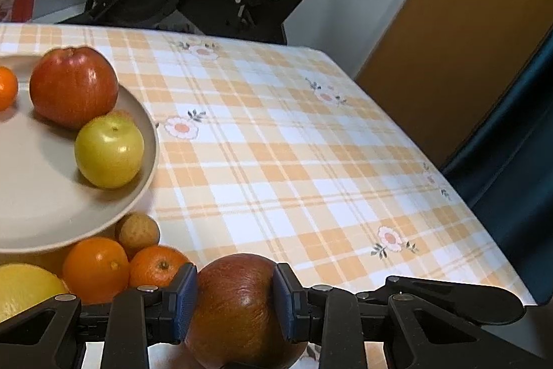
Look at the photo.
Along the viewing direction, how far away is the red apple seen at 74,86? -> Approx. 24.0 centimetres
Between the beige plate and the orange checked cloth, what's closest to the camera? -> The beige plate
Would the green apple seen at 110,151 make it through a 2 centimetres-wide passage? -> No
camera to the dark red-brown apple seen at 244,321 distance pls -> Approx. 14.2 centimetres
